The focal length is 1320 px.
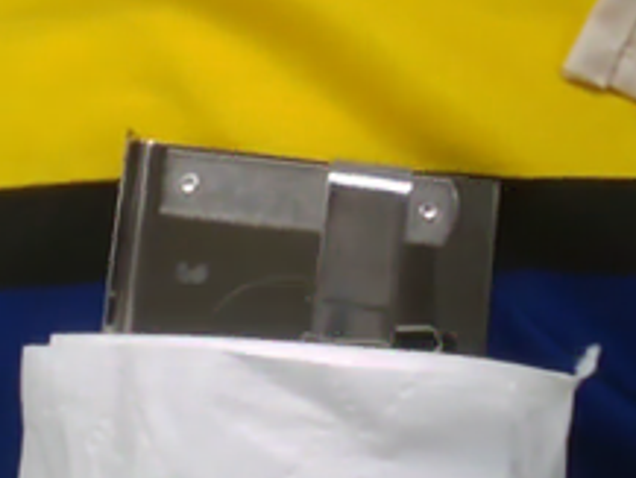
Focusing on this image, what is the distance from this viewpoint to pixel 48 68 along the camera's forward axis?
35.3 centimetres

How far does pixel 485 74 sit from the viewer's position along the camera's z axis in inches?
14.40

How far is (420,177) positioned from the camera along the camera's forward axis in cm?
34.4

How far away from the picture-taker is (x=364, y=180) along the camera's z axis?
0.335 metres

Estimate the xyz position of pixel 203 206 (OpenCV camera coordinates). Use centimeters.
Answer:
(-2.8, -0.8, 32.5)

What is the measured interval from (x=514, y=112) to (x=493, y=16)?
0.028 metres

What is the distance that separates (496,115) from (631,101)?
0.039m

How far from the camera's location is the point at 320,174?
33.3 cm

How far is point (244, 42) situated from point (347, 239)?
0.066 meters

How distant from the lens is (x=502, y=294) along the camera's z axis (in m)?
0.361

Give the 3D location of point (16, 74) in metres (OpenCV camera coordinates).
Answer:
(-0.081, -0.044, 0.352)

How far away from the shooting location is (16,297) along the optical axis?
34.8 cm

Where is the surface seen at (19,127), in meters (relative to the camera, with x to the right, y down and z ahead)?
(-0.080, -0.030, 0.351)

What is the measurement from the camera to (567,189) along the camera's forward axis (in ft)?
1.201

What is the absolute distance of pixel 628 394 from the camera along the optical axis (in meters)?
0.362

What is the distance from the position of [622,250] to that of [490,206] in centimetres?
4.2
